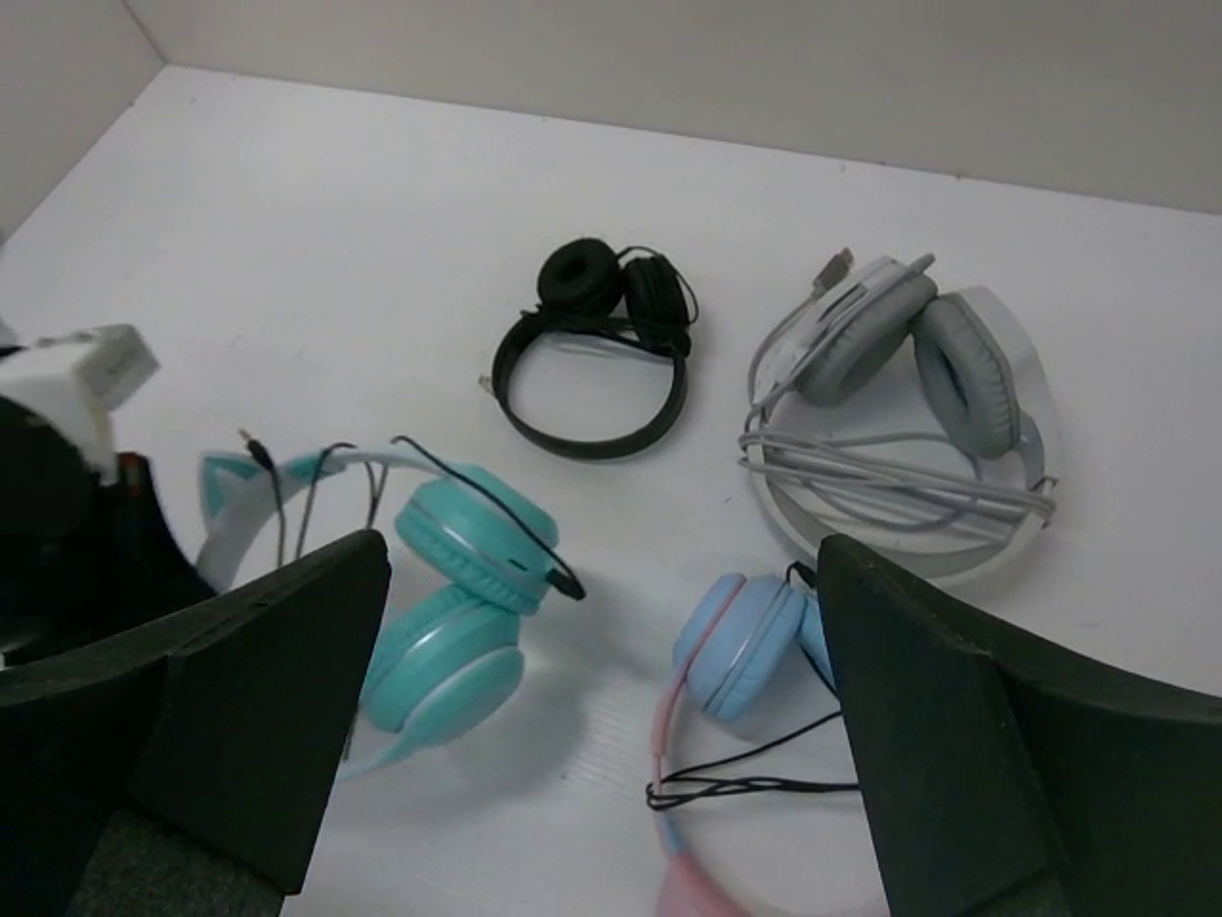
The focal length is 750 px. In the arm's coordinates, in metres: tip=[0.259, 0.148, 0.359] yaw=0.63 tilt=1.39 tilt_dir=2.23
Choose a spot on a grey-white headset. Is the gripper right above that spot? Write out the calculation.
Grey-white headset: pixel (936, 495)
Where the gripper would land: (689, 766)
Error right in the picture ≈ 0.171 m
Error up in the picture ≈ 0.169 m
Picture right, in the arm's axes = (cos(yaw), sin(yaw)) = (cos(0.63), sin(0.63)) = (0.808, 0.589)
Picture up, in the arm's axes = (-sin(yaw), cos(yaw)) = (-0.589, 0.808)
Move = error right × picture right + error up × picture up = 0.171 × (0.808, 0.589) + 0.169 × (-0.589, 0.808) = (0.039, 0.237) m
Target = tip + move = (0.259, 0.148) + (0.039, 0.237) = (0.298, 0.385) m
Distance to move = √(0.039² + 0.237²) = 0.240 m
Lined up (within 0.02 m)? 0.240 ≥ 0.02, so no
